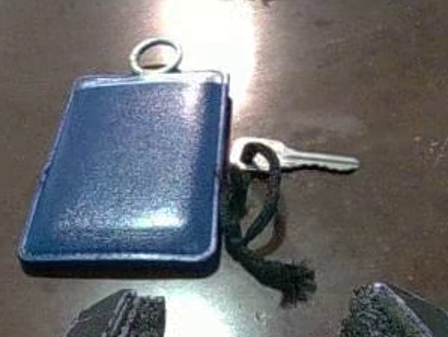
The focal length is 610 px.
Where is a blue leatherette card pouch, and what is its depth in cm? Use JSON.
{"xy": [127, 197], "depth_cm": 22.0}
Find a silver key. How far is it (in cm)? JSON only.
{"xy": [293, 160], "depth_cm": 23.6}
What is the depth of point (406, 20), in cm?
29.0
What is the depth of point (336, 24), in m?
0.29
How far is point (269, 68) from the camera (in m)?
0.28
